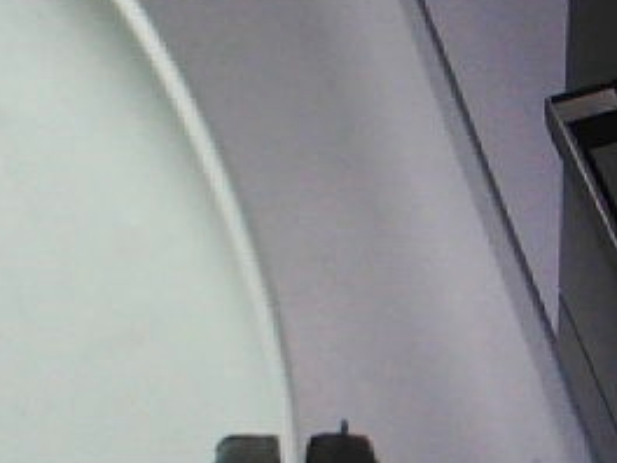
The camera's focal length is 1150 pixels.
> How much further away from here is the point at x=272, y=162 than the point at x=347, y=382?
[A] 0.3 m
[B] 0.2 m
[B]
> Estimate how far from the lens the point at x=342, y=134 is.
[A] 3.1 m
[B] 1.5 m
[B]
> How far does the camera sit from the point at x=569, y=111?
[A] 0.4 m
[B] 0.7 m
[B]
